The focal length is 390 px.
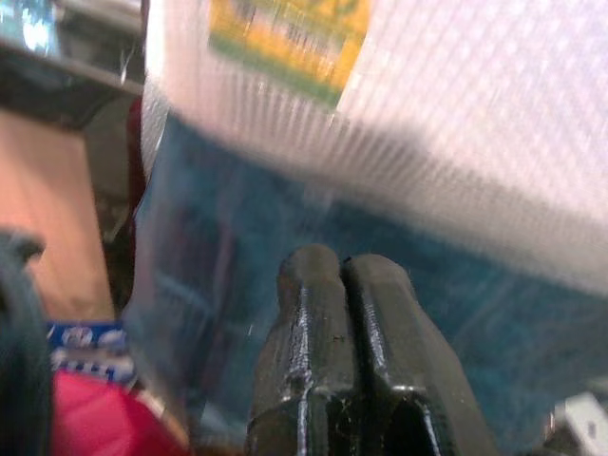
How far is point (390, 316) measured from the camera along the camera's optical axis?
0.067 meters

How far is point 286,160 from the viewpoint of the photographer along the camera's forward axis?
0.857 feet

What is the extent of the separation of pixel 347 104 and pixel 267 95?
0.047m

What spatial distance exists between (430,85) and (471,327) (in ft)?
0.797

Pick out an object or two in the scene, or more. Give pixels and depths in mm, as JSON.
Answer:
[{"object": "yellow-green label", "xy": [285, 39], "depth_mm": 195}]

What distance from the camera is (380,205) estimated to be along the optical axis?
27.3cm

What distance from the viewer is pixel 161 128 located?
11.48 inches

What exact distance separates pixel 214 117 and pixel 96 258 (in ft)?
1.579

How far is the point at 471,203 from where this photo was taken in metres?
0.252

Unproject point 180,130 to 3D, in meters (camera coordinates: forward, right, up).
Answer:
(0.276, -0.092, 0.071)

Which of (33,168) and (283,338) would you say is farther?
(33,168)

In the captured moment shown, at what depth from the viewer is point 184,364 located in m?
0.477

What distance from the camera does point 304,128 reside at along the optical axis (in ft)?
0.773

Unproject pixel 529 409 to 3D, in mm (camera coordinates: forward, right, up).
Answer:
(429, 249, -205)

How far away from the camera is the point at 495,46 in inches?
7.03

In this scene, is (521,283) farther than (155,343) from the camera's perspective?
No

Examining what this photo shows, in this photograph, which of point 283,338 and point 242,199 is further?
point 242,199
